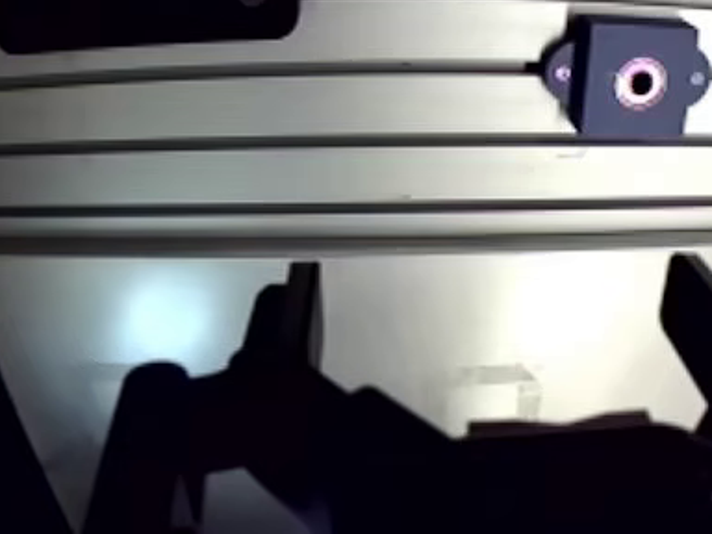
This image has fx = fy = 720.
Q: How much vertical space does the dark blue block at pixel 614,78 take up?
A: 2.6 centimeters
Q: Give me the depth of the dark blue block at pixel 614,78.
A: 42.1 centimeters
